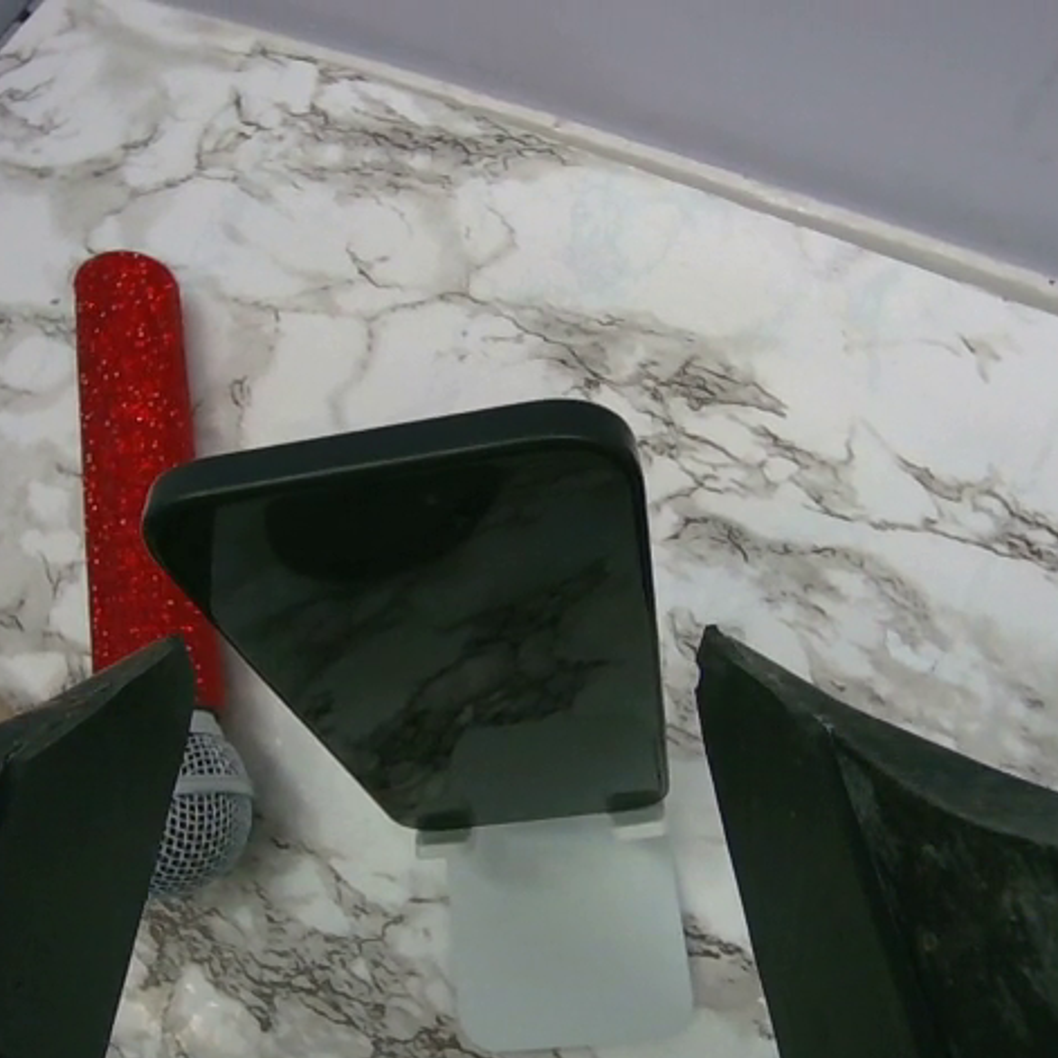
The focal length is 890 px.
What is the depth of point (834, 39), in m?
0.27
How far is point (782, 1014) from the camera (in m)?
0.11
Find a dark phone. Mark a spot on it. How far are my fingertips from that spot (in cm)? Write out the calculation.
Where the fingertips would meet: at (441, 661), depth ≈ 14.9 cm
Dark phone: at (434, 585), depth ≈ 13.7 cm
Forward = object depth − fingertip depth = 13.7 − 14.9 = -1.2 cm
Right of the fingertips ≈ -0.1 cm
Down from the fingertips ≈ -1.3 cm
Total distance = √(forward² + right² + down²) = √((-1.2)² + (-0.1)² + (-1.3)²) = 1.8 cm
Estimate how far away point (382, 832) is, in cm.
27.9
